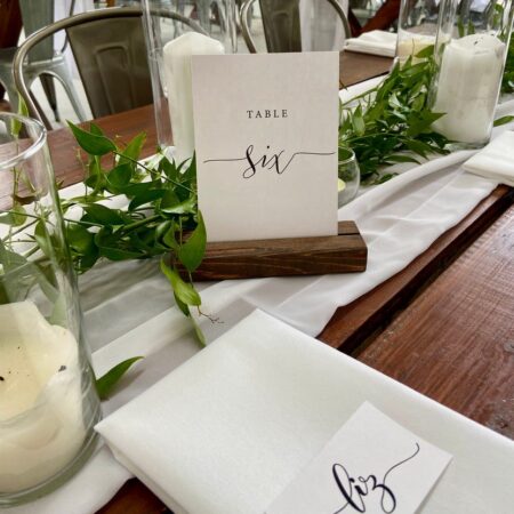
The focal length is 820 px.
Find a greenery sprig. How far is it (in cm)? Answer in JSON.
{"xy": [142, 215], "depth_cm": 74.3}
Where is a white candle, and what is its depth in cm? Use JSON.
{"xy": [183, 86], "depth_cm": 83.8}
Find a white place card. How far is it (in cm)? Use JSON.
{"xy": [267, 144], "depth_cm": 70.5}
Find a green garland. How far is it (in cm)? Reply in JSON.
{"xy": [393, 120], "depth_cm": 95.0}
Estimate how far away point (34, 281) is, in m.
0.543
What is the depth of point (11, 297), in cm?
53.9
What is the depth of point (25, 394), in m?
0.538
